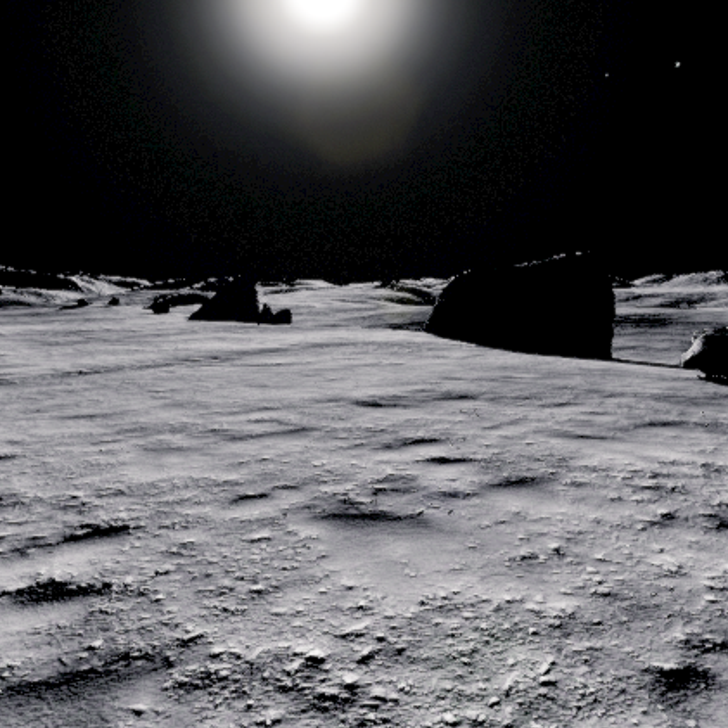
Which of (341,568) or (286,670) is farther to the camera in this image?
(341,568)

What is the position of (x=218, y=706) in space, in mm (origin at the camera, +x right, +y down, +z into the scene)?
(-686, 1660, 2679)

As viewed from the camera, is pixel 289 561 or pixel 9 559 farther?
pixel 9 559

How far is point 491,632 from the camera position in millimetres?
3100

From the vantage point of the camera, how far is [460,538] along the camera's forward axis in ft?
14.3

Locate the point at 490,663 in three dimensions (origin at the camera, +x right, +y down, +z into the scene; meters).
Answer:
(0.68, 1.60, 2.83)

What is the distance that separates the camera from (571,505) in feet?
16.2

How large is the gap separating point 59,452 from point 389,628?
6685 millimetres

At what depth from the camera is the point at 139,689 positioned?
2853mm

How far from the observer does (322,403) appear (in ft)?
36.6

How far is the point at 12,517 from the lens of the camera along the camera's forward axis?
553 centimetres

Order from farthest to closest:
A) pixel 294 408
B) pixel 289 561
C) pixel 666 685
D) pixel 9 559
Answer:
pixel 294 408, pixel 9 559, pixel 289 561, pixel 666 685

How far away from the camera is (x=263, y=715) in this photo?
2596mm

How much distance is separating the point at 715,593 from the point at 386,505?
9.11ft

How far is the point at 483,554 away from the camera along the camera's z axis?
4.08 metres

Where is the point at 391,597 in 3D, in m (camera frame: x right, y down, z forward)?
(0.20, 1.54, 3.55)

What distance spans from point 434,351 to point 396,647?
1835 centimetres

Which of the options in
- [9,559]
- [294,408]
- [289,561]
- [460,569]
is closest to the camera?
[460,569]

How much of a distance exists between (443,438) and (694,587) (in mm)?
4475

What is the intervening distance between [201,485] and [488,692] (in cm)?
430

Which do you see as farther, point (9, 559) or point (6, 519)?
point (6, 519)

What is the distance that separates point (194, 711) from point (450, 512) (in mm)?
2763

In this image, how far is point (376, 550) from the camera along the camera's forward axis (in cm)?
424
